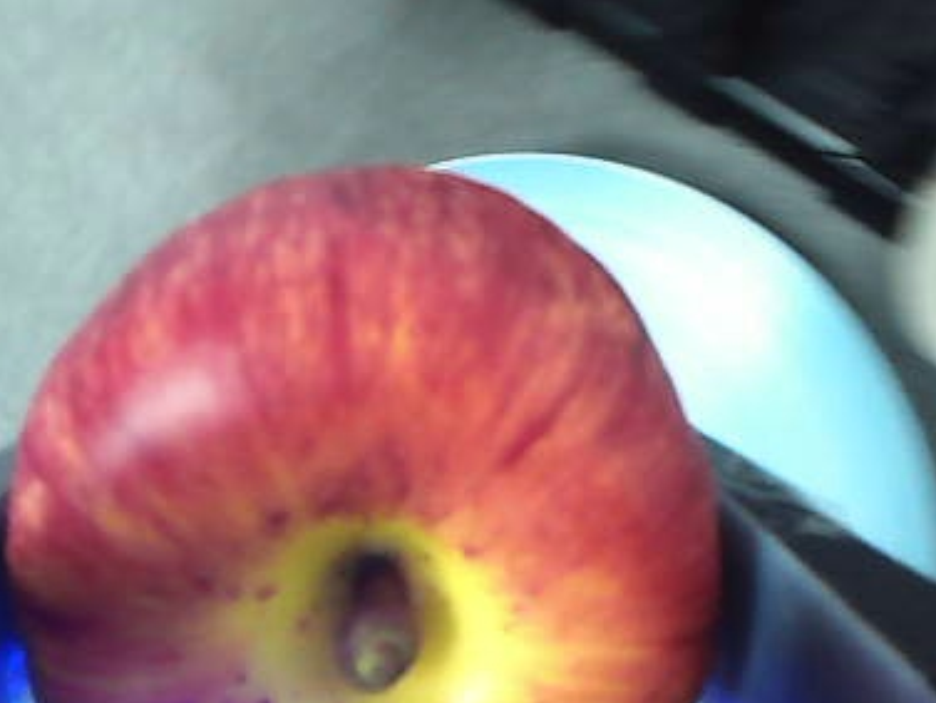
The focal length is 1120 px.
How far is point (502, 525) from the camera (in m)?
0.094
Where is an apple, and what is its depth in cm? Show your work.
Location: (366, 498)
Edges: (11, 498), (716, 498)
Span in the image = 716 - 11 = 705 px
Actual span ≈ 6.4 cm
Depth = focal length × actual span / span in the image = 1120 × 6.4 / 705 = 10.2 cm
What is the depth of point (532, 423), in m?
0.093
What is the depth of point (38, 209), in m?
0.390
